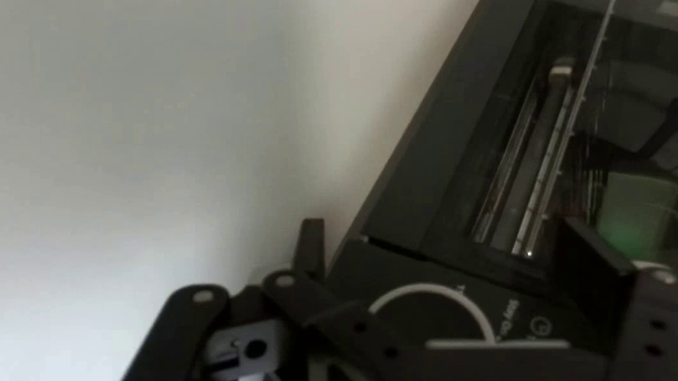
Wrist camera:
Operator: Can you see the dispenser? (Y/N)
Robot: N
Operator: Give a pixel on the narrow control panel, and its distance along the optical axis in cm. Not visible? Then just say "N/A".
Robot: (x=382, y=271), 18.4 cm
